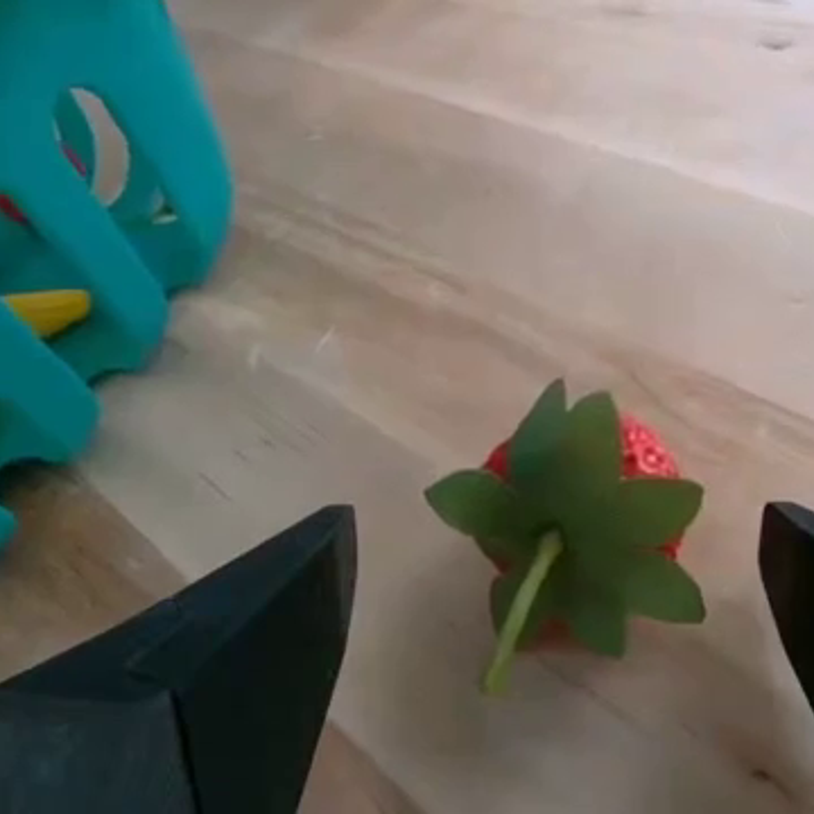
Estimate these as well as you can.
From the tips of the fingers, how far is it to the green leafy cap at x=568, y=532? approximately 11 millimetres
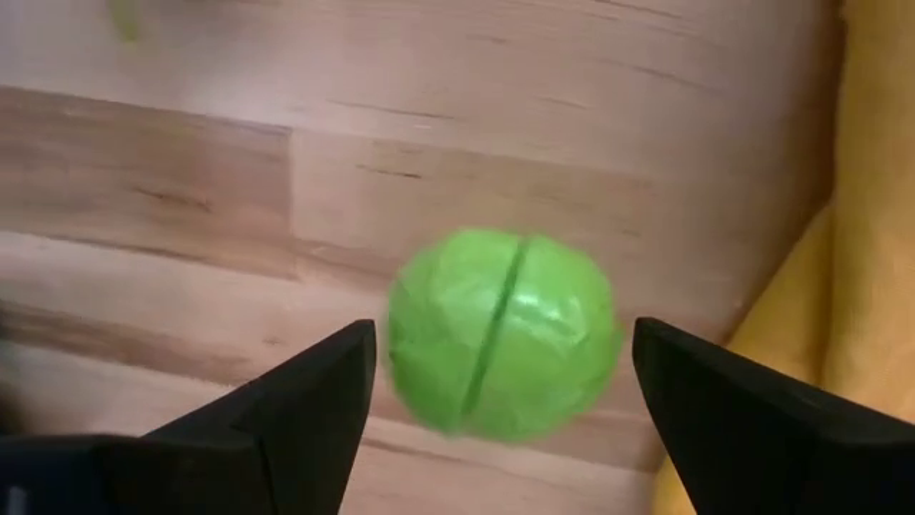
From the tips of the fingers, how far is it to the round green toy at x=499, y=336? approximately 24 millimetres
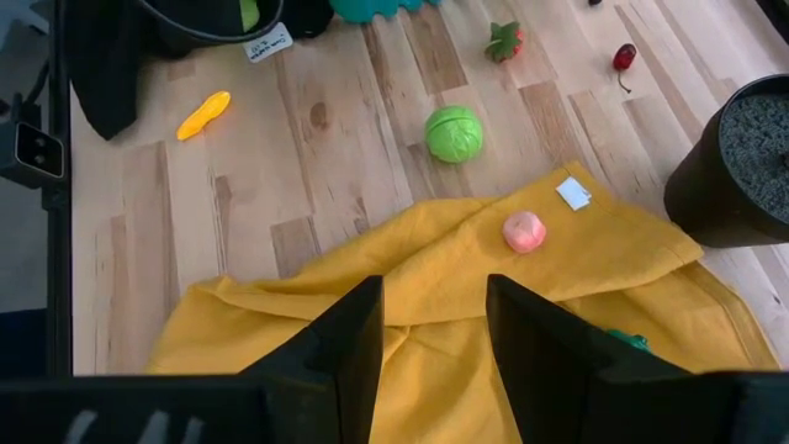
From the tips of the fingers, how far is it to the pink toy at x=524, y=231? approximately 221 millimetres
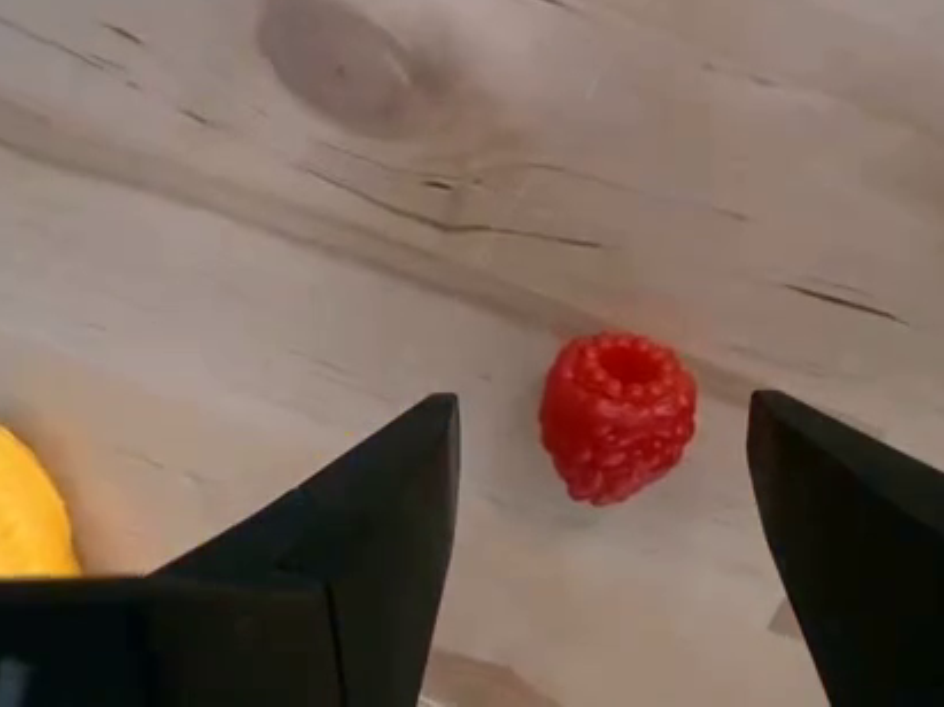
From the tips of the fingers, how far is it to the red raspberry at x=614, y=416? approximately 3 millimetres
